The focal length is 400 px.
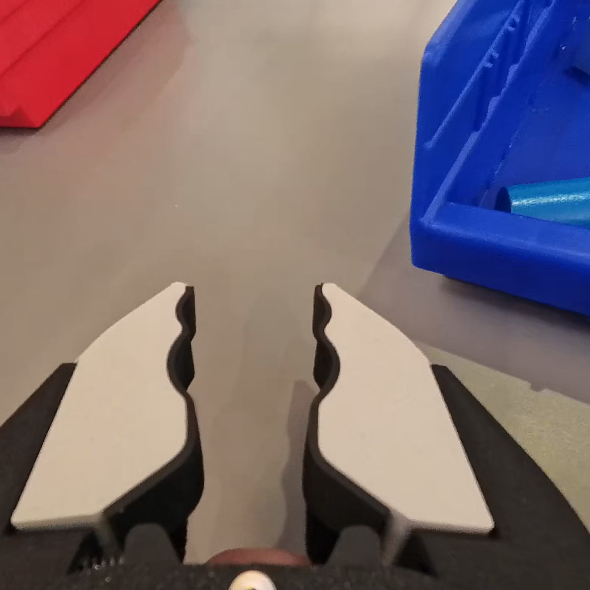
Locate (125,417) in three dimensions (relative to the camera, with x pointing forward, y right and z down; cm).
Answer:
(7.4, -3.3, 2.4)

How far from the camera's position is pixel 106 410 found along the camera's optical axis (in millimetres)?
75

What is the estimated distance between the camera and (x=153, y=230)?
0.853ft

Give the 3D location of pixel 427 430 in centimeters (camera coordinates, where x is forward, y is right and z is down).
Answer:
(7.8, 2.4, 2.6)

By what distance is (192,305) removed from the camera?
11.7 cm

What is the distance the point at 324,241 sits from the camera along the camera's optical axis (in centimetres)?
22.7

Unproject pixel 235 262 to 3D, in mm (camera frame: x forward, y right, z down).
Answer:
(230, -36, -18)

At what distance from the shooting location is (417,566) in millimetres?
61

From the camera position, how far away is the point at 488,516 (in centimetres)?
6.4

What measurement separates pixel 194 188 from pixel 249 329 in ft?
0.41

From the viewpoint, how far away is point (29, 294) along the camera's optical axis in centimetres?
24.7

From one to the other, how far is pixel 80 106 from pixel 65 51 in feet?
0.17

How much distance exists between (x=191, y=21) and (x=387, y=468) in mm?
501

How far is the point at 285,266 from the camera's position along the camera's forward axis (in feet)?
0.73

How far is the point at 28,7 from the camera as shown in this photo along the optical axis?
33.5cm
